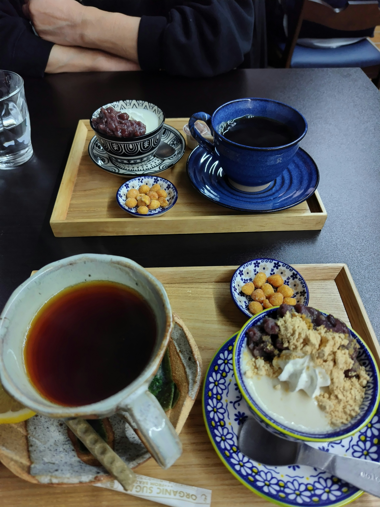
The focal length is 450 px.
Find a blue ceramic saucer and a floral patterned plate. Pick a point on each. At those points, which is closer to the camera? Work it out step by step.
Blue ceramic saucer: pixel (257, 201), depth ≈ 50.6 cm
Floral patterned plate: pixel (142, 166), depth ≈ 57.2 cm
Compare the depths: 50.6 < 57.2
Closer: blue ceramic saucer
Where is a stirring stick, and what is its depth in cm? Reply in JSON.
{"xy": [103, 452], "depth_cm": 31.2}
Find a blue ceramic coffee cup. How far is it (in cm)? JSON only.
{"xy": [250, 157], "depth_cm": 46.3}
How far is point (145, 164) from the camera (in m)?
0.574
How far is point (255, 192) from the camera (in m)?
0.517
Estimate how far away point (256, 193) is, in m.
0.517
